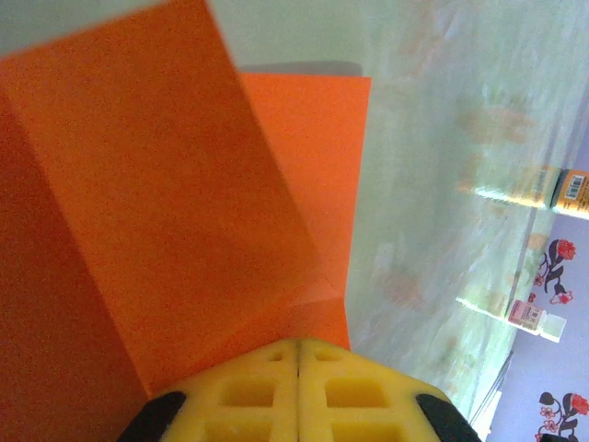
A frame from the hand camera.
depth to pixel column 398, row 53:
9.3 cm.
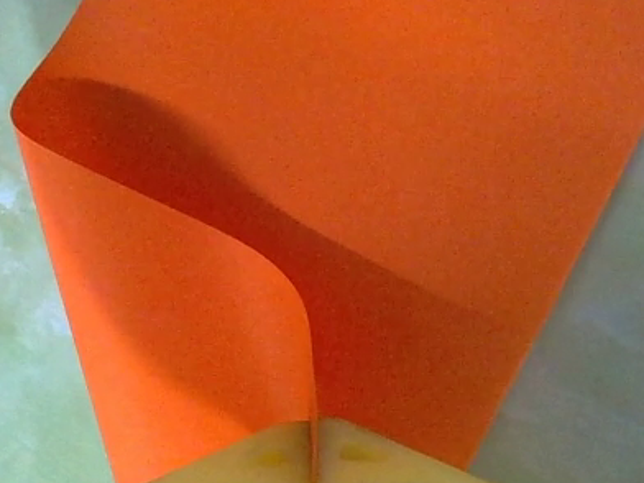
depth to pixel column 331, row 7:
9.8 cm.
